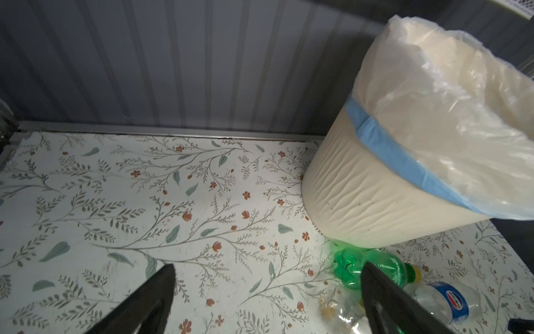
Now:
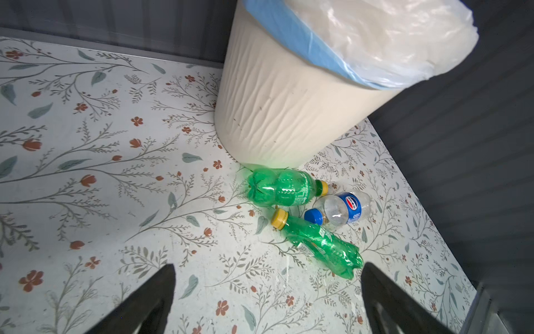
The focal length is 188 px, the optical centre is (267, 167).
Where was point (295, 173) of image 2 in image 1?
[385, 257]
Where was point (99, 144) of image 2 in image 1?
[223, 216]
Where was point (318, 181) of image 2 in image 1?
[409, 266]
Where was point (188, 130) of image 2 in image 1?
[282, 202]
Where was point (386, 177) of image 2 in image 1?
[495, 262]
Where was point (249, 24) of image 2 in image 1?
[357, 145]
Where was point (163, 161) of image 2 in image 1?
[265, 231]
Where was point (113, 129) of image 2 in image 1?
[231, 202]
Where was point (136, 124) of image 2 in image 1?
[246, 198]
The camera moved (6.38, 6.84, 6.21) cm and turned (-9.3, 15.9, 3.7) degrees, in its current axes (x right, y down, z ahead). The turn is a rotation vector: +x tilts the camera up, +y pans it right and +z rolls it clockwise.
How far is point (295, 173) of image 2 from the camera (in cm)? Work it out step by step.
Same point in image 1: (385, 257)
Lens distortion: small, but non-square pixels can throw off triangulation
Estimated depth ≈ 33.2 cm
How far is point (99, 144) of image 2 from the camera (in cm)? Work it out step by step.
Same point in image 1: (223, 216)
Lens distortion: small
With the camera's turn undone = (223, 216) rotated by (9.3, -15.9, -3.7) degrees = (168, 193)
Shift in x = 168 - 99 = 69 px
Pixels from centre = 168 - 267 = -99 px
Depth = (focal length × move right - pixels from centre × move ahead) / shift = (188 × 6.38 - (-99) × 6.21) / 69 = (1199.44 - (-614.79)) / 69 = 1814.23 / 69 = 26.3 cm
